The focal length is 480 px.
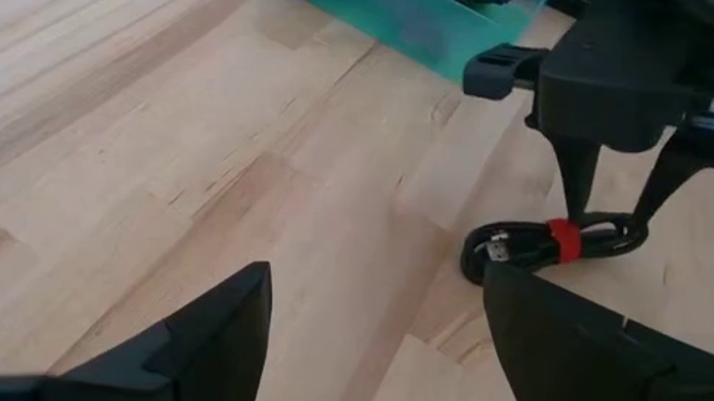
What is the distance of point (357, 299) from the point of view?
10.78 inches

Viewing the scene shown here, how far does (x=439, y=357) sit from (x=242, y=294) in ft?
0.67

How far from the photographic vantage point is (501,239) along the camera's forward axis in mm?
299

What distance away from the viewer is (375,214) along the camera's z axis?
0.31 metres

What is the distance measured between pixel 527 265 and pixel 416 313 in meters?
0.08

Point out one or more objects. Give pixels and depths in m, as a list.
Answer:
- strapped coil (547, 245): 0.302 m

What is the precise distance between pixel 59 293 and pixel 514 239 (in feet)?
0.86

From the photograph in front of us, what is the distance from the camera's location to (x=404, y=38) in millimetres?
409

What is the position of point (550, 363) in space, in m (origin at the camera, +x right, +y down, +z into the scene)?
(0.033, 0.028, 0.081)

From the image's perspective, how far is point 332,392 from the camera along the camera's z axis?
9.48 inches

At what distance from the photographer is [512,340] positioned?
9.4cm

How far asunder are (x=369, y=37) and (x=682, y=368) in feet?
1.31

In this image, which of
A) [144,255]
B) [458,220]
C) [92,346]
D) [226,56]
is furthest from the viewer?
[226,56]

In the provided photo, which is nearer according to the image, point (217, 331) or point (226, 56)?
point (217, 331)

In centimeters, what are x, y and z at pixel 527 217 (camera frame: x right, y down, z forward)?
(12.0, 1.2, 34.0)

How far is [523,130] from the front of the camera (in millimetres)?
395

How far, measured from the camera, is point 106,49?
0.35 meters

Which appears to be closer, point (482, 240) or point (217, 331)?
point (217, 331)
